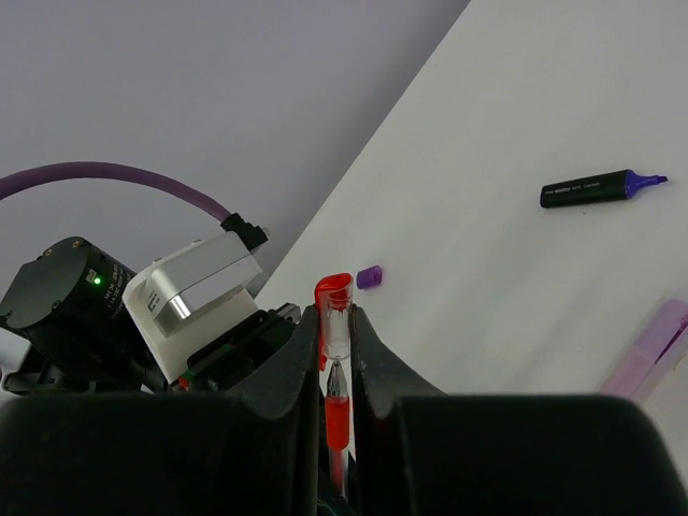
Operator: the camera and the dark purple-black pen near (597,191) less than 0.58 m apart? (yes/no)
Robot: yes
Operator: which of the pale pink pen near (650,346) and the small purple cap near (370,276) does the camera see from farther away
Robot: The small purple cap is deeper.
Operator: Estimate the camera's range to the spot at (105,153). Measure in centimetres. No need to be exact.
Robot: Around 60 cm.
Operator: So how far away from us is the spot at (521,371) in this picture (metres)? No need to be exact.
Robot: It's about 0.36 m away.
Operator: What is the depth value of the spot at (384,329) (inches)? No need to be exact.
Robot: It's 19 in away.
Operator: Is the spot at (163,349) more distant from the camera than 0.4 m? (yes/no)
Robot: no
